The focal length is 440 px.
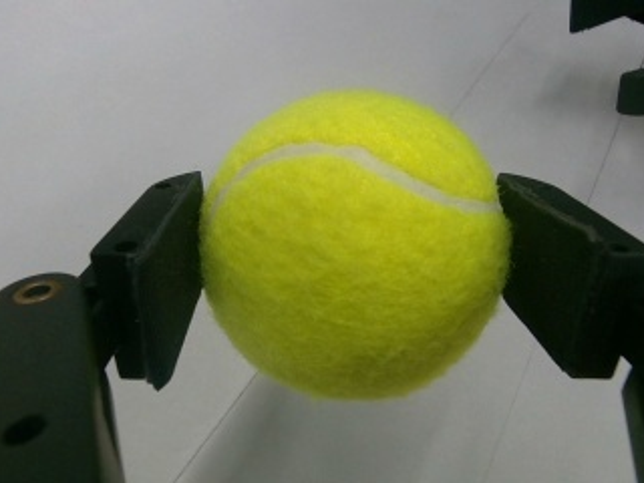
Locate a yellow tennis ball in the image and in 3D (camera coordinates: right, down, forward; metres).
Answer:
[357, 242], at (0.006, 0.000, 0.079)

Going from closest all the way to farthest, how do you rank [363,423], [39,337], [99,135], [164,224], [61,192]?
[39,337] < [164,224] < [363,423] < [61,192] < [99,135]

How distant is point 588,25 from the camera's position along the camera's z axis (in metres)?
0.274

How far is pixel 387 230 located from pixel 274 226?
21 mm

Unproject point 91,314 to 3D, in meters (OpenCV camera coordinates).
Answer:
(-0.039, 0.012, 0.073)

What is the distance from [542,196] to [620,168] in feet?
0.743

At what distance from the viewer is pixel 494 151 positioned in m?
0.258

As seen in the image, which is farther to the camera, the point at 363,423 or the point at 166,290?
the point at 363,423

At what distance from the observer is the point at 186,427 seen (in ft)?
0.506

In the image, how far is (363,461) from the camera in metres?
0.158

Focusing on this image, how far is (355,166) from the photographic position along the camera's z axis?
0.264ft

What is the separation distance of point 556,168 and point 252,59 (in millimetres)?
194

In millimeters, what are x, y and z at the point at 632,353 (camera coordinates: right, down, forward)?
(54, 19, 76)

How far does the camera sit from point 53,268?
0.176 m

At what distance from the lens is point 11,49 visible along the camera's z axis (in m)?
0.239

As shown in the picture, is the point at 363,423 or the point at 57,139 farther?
the point at 57,139

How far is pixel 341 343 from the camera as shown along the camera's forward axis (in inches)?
3.32

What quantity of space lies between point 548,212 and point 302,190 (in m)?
0.049
